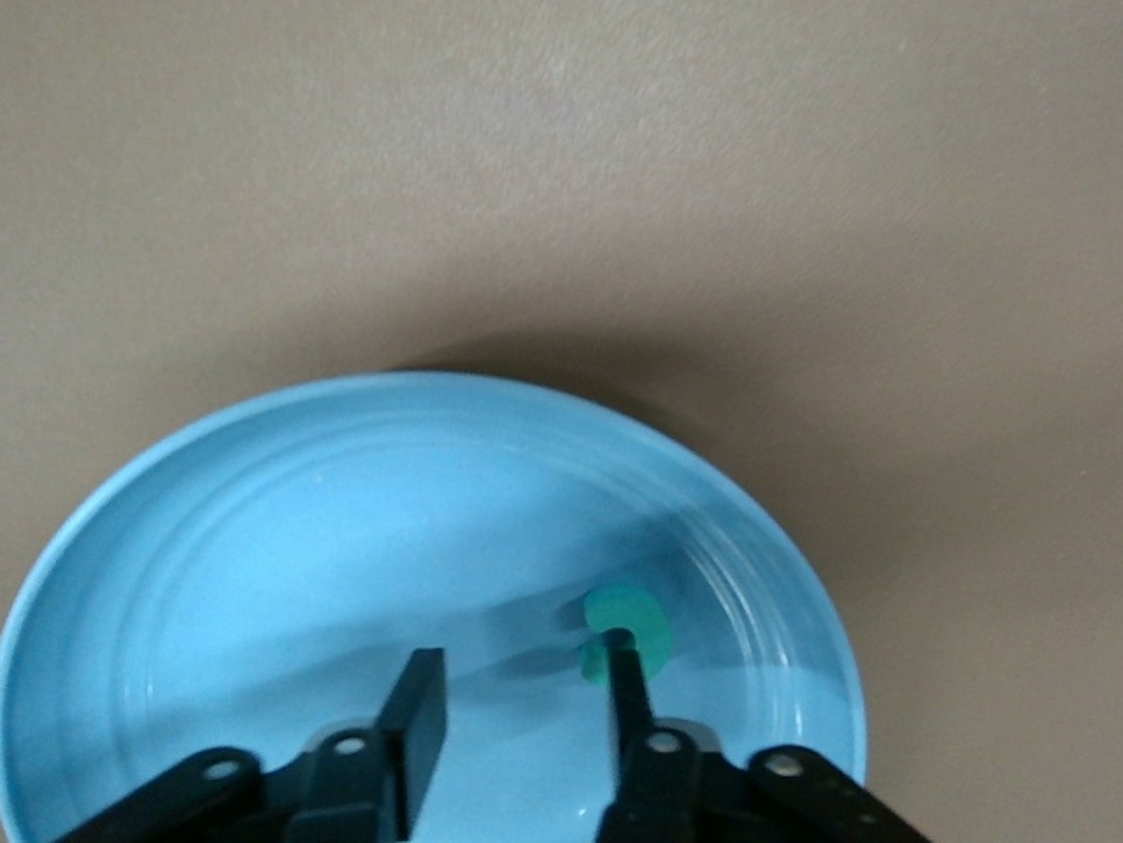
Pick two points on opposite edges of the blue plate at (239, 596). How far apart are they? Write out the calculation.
Real size ≈ 17.0 cm
Edge pixels: (14, 607), (832, 607)
Size in pixels = 832 − 14 = 818 px
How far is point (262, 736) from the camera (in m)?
0.177
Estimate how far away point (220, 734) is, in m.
0.177
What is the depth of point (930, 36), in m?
0.140
